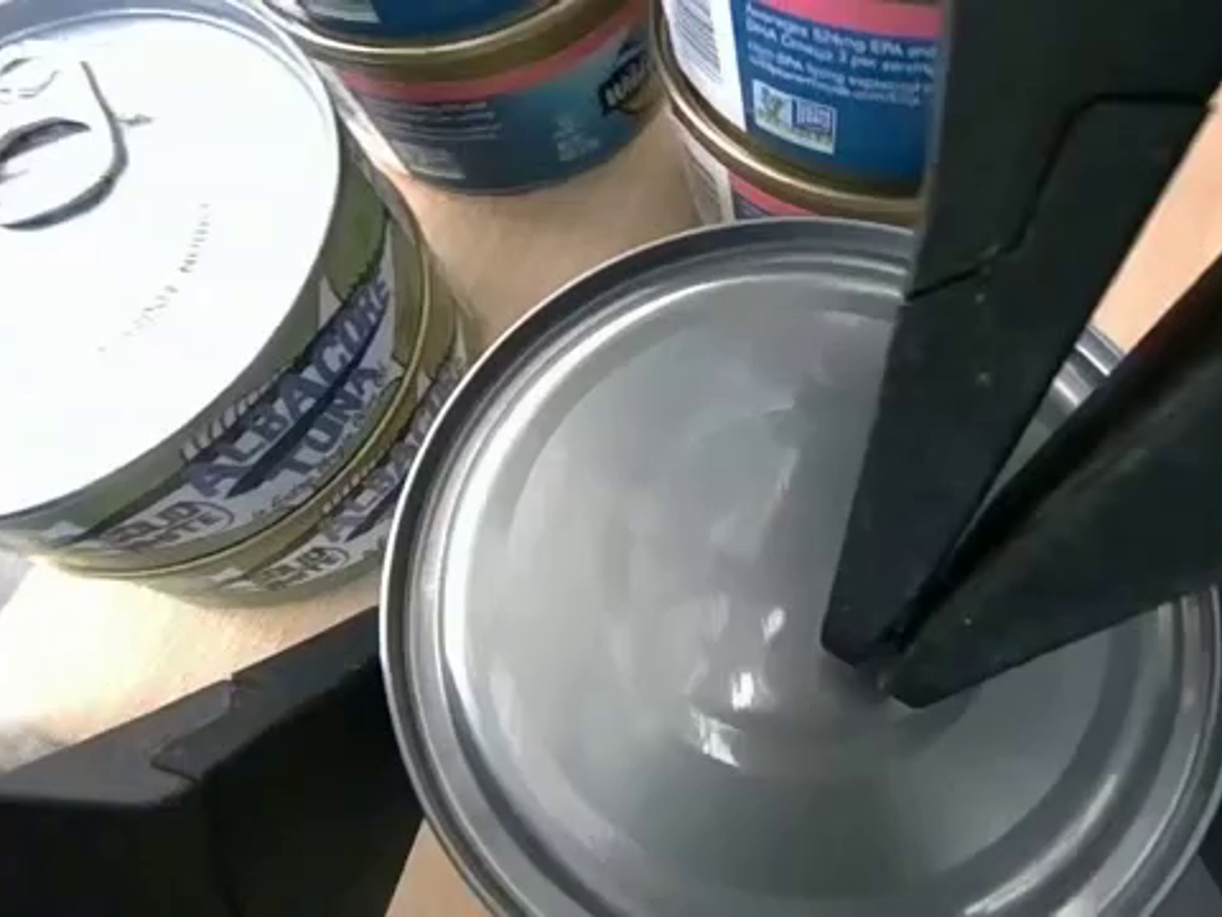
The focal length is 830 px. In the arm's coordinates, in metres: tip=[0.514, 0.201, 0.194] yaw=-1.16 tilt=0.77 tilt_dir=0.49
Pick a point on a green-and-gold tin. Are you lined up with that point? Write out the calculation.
Green-and-gold tin: pixel (126, 304)
Spot straight below the gripper: (793, 610)
Error right in the image ≈ -0.086 m
Error up in the image ≈ 0.036 m
Image right, in the arm's axes = (cos(yaw), sin(yaw)) = (cos(-1.16), sin(-1.16)) = (0.399, -0.917)
Image up, in the arm's axes = (-sin(yaw), cos(yaw)) = (0.917, 0.399)
Move = error right * image right + error up * image up = -0.086 * (0.399, -0.917) + 0.036 * (0.917, 0.399) = (-0.001, 0.093) m
New position = tip + move = (0.514, 0.201) + (-0.001, 0.093) = (0.513, 0.294) m
Distance to move = sqrt((-0.001)^2 + 0.093^2) = 0.093 m
Lined up (within 0.02 m)? 0.093 >= 0.02, so no
